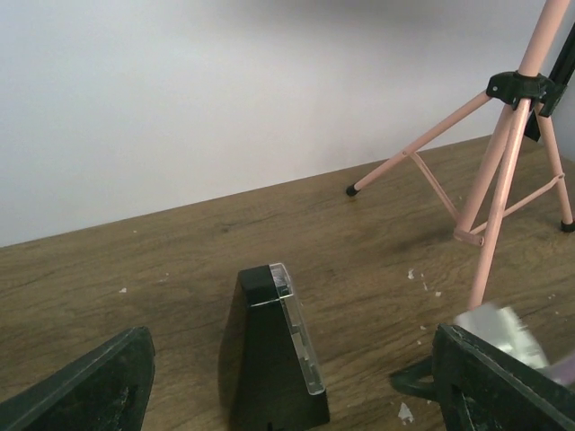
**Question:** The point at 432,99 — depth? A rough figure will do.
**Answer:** Approximately 70 cm

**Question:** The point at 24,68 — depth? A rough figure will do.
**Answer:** Approximately 44 cm

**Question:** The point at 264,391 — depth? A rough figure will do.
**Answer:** Approximately 30 cm

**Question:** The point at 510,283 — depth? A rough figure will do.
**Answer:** Approximately 50 cm

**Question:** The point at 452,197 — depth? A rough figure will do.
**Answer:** Approximately 65 cm

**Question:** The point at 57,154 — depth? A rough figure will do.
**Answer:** Approximately 52 cm

